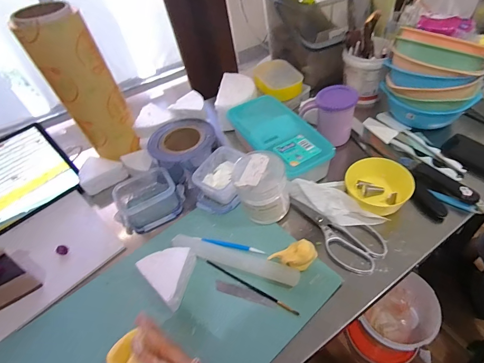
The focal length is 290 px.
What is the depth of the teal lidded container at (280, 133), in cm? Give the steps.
Edge pixels: (237, 105), (327, 174)
Real size across the view ≈ 24.7 cm
Size in pixels = √((327 - 237)² + (174 - 105)²) = 113 px
Depth = focal length · real size / size in pixels = 290 · 24.7 / 113 = 63.4 cm
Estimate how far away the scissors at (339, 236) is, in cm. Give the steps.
Edge pixels: (290, 205), (386, 242)
Real size across the view ≈ 17.9 cm
Size in pixels = √((386 - 290)² + (242 - 205)²) = 103 px
Depth = focal length · real size / size in pixels = 290 · 17.9 / 103 = 50.4 cm
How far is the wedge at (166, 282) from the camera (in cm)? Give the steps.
Edge pixels: (138, 260), (178, 308)
Real size across the view ≈ 9.9 cm
Size in pixels = √((178 - 138)² + (308 - 260)²) = 62 px
Depth = focal length · real size / size in pixels = 290 · 9.9 / 62 = 46.3 cm
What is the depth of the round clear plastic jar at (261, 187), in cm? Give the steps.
Edge pixels: (263, 150), (263, 224)
Real size across the view ≈ 13.3 cm
Size in pixels = 224 - 150 = 74 px
Depth = focal length · real size / size in pixels = 290 · 13.3 / 74 = 52.1 cm
